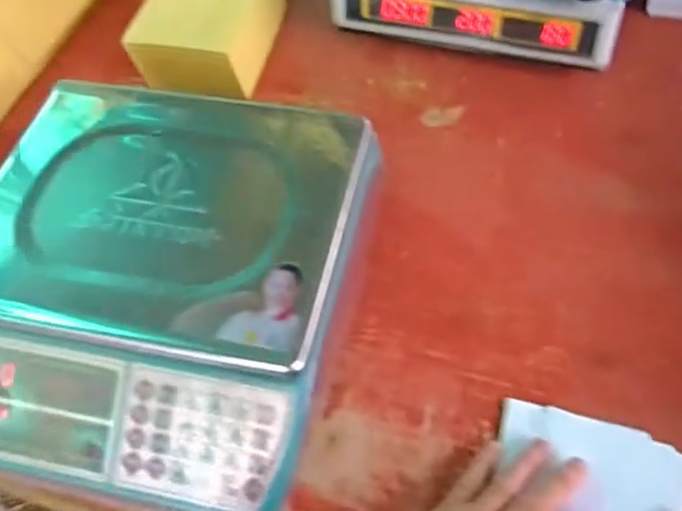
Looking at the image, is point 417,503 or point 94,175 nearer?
point 417,503

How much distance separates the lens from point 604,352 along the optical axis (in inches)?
19.70

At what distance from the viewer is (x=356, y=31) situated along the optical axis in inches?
27.38

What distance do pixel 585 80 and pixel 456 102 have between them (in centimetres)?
14.9

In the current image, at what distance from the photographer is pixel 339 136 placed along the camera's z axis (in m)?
0.506

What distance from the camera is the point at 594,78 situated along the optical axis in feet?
2.084

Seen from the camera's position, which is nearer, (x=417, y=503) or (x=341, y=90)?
(x=417, y=503)

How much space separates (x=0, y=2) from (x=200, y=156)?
34.7 centimetres

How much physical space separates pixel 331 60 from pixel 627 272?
393 millimetres

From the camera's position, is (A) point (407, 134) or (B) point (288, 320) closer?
(B) point (288, 320)

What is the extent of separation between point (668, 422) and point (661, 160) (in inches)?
9.93

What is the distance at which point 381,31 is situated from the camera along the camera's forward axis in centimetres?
67.8

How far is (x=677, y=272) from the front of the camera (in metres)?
0.518

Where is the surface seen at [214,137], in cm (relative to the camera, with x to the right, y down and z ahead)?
(-10.5, -10.1, 51.3)

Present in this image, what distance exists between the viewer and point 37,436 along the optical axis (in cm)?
47.5

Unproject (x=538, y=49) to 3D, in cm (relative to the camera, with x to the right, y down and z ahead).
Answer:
(21.7, -22.7, 62.7)

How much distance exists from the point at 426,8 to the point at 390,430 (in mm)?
437

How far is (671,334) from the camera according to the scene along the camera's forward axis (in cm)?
49.9

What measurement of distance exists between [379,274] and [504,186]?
15.5cm

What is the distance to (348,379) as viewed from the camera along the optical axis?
51.1 cm

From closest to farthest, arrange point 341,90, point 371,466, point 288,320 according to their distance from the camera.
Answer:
point 288,320, point 371,466, point 341,90

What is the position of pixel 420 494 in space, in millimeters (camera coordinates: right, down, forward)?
(62, 175, 463)

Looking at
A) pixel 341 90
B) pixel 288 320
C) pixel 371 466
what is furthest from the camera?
pixel 341 90
